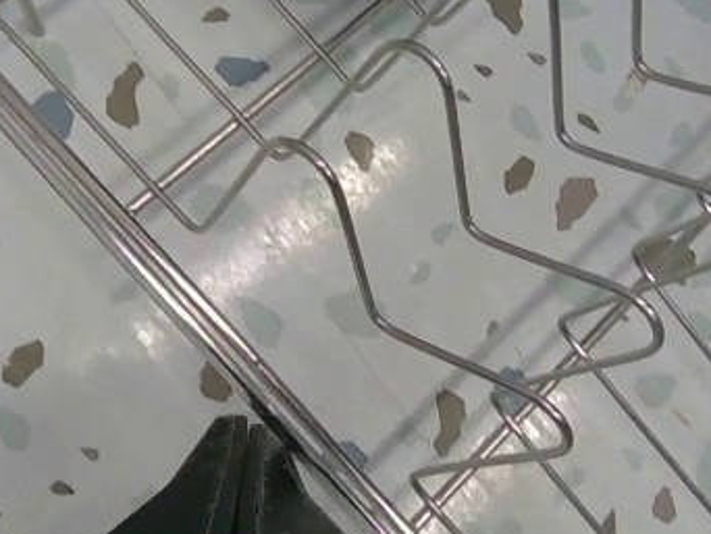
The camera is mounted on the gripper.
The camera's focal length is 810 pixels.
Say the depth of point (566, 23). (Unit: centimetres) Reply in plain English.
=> About 27.6cm from the camera.
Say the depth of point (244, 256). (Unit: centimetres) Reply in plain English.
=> About 23.4cm from the camera.
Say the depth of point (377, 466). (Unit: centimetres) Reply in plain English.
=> About 23.5cm from the camera.
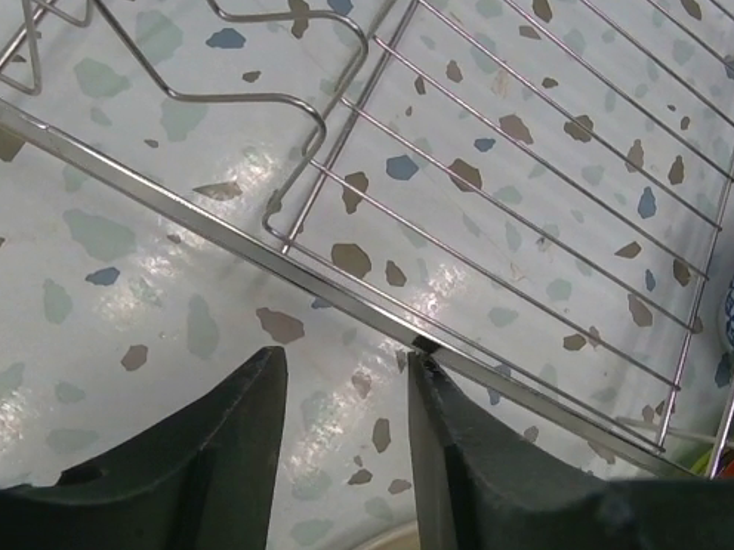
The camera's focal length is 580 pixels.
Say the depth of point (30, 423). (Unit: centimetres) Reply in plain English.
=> About 19.9cm from the camera.
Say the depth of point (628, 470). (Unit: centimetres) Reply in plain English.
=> About 28.4cm from the camera.
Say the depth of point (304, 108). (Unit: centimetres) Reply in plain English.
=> About 24.7cm from the camera.
